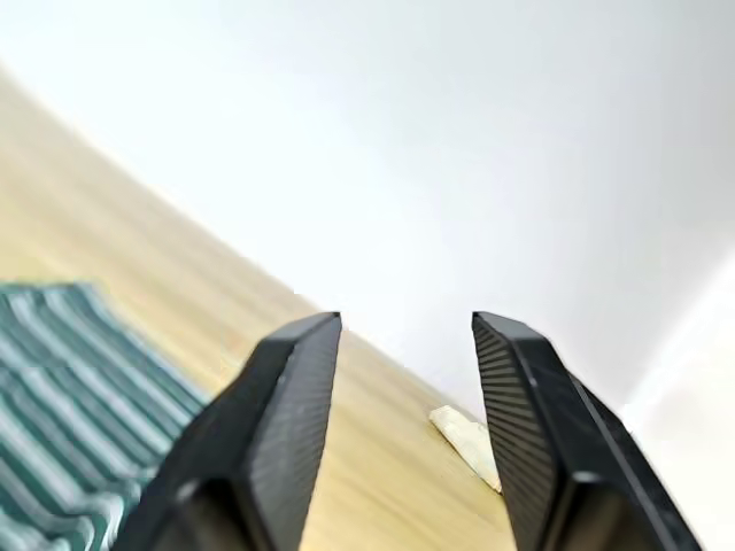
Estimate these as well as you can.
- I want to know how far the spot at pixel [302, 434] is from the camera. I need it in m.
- Somewhere near 0.071m.
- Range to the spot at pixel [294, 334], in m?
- Approximately 0.074m.
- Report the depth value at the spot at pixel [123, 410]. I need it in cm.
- Roughly 26.7cm from the viewpoint.
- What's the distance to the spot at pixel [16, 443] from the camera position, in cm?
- Maybe 21.0cm.
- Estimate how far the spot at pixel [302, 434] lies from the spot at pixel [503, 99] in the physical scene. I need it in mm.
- Roughly 682mm in a straight line.
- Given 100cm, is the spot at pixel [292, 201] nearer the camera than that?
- yep
